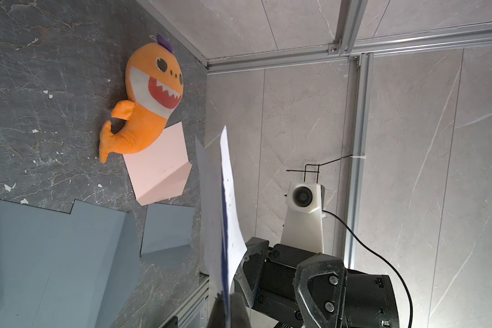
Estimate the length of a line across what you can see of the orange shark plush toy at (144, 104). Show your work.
Real size ≈ 21.3 cm
Edge pixels: (125, 154), (168, 43)
Size in pixels = √((168 - 125)² + (154 - 43)²) = 119 px
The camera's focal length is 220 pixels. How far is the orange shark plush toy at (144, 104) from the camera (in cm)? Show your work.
Depth = focal length · real size / size in pixels = 220 · 21.3 / 119 = 39.4 cm
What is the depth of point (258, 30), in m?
0.58
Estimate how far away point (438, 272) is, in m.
0.59
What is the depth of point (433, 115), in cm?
57.5
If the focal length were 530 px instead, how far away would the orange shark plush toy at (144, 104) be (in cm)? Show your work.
Depth = focal length · real size / size in pixels = 530 · 21.3 / 119 = 94.9 cm
